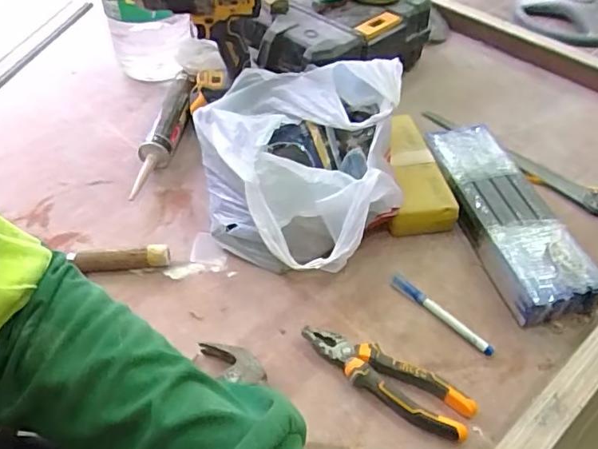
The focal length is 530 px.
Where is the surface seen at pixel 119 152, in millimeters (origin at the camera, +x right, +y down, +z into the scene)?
(-297, -118, 859)

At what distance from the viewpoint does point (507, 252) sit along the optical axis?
659mm

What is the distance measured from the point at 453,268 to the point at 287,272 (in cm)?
21.8

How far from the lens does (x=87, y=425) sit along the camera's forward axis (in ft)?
0.954

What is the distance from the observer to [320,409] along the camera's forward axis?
575mm

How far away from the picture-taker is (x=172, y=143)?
2.632ft

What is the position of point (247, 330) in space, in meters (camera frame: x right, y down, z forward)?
(-0.061, 0.126, 0.626)

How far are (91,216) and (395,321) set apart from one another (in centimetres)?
44.6

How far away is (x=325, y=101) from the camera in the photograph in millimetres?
712

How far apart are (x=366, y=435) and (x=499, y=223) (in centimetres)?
32.3

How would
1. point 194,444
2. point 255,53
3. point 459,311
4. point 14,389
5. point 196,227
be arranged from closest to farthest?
1. point 194,444
2. point 14,389
3. point 459,311
4. point 196,227
5. point 255,53

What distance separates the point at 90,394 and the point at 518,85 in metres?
1.006

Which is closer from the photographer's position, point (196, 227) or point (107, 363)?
point (107, 363)

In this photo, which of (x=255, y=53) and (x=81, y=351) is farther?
(x=255, y=53)

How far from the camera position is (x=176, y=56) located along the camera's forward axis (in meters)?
0.915

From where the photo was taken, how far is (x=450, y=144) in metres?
0.793

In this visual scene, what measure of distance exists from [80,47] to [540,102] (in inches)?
36.14

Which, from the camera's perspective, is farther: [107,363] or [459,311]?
[459,311]

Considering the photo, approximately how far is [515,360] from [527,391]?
0.117 feet

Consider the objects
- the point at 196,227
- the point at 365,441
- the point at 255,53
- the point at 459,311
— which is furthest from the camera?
the point at 255,53

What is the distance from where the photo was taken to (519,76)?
1.070 m

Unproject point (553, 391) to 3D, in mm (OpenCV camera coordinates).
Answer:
(252, 165, 530)

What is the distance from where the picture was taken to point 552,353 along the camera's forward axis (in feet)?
2.015
